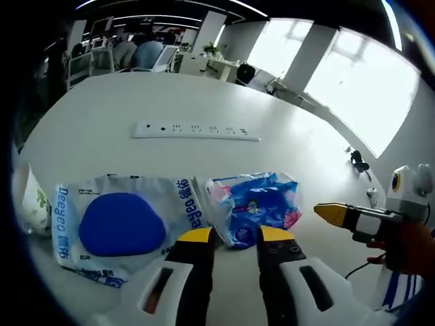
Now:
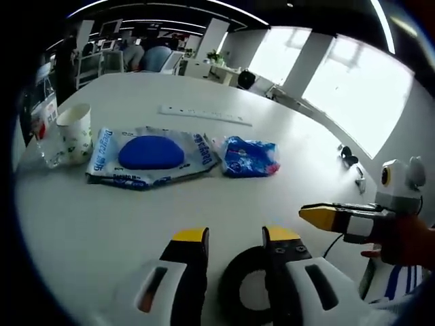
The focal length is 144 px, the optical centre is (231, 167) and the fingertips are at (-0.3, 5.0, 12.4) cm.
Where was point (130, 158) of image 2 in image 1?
[94, 240]
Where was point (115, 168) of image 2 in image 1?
[80, 256]
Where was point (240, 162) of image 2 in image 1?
[250, 226]
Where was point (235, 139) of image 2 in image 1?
[242, 188]
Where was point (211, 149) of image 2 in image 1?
[206, 212]
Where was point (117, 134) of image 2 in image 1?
[74, 194]
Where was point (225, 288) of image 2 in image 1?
out of view
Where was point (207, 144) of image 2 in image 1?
[199, 203]
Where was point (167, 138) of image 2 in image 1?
[138, 196]
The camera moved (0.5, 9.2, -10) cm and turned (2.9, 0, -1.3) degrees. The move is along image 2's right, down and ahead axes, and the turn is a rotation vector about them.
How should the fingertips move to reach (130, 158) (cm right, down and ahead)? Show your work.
In image 1: (94, 240)
Lens distortion: too large to triangulate
Depth by eye ≈ 17.9 cm
Right of the camera ≈ -15.1 cm
Down from the camera ≈ -1.3 cm
Offset = (right, down, depth) − fingertips = (-15.1, -1.3, 17.9) − (-0.3, 5.0, 12.4) = (-14.8, -6.3, 5.5) cm
If I closed now, would that point be between the fingertips? no
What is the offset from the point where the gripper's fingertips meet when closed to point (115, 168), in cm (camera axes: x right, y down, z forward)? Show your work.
In image 1: (80, 256)
Lens distortion: too large to triangulate
Depth by eye ≈ 15.8 cm
Right of the camera ≈ -16.7 cm
Down from the camera ≈ 0.1 cm
Offset = (right, down, depth) − fingertips = (-16.7, 0.1, 15.8) − (-0.3, 5.0, 12.4) = (-16.4, -4.9, 3.4) cm
If I closed now, would that point be between the fingertips? no
